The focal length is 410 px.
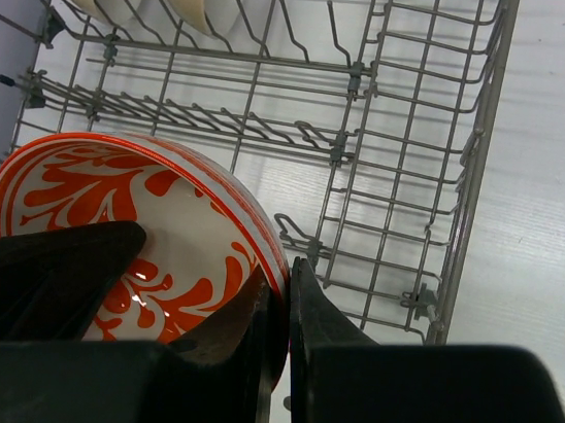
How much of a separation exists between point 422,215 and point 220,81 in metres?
0.269

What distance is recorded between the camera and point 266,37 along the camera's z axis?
0.446 meters

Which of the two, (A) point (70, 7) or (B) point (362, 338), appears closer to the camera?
(B) point (362, 338)

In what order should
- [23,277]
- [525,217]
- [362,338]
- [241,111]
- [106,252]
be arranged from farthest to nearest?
[241,111]
[525,217]
[106,252]
[23,277]
[362,338]

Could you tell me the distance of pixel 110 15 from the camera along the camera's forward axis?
457mm

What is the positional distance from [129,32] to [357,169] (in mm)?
328

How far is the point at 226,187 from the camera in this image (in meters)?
0.118

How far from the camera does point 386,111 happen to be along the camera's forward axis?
409 mm

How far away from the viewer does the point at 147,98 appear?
48.3cm

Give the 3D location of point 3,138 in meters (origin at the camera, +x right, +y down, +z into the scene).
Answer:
(-0.399, -0.105, 0.596)

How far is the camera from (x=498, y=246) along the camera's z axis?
0.382 m

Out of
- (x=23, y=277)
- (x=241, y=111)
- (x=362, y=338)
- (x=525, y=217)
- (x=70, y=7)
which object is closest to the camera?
(x=362, y=338)

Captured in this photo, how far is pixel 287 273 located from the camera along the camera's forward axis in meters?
0.129

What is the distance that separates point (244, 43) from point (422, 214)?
0.888ft

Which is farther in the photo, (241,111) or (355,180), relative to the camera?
(241,111)

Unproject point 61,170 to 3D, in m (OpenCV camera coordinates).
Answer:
(-0.079, -0.015, 0.148)

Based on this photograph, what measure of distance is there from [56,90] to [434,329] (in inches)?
19.49

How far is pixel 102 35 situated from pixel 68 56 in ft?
0.209

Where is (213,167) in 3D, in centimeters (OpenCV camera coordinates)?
(-2.0, -1.3, 12.4)

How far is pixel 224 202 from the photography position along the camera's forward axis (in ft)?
0.373

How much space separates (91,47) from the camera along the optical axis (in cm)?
51.5

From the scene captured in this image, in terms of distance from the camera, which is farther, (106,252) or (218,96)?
(218,96)

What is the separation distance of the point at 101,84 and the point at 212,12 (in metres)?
0.165
